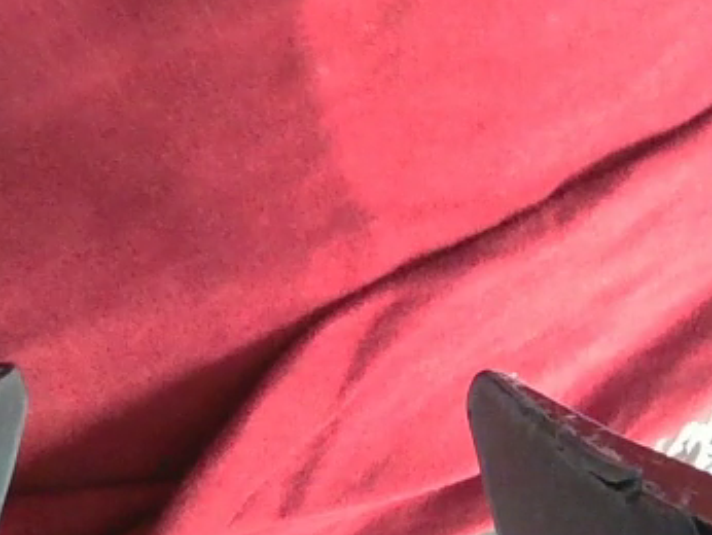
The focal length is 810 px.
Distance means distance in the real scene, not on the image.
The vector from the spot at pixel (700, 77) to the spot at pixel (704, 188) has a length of 40 mm.
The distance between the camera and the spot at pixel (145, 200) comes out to 129 mm.
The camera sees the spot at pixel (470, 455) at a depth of 237 mm.
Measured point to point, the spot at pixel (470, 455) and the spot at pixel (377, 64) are 139 mm apart.
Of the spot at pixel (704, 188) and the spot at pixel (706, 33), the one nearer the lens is the spot at pixel (706, 33).
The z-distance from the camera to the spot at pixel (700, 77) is 179 mm.
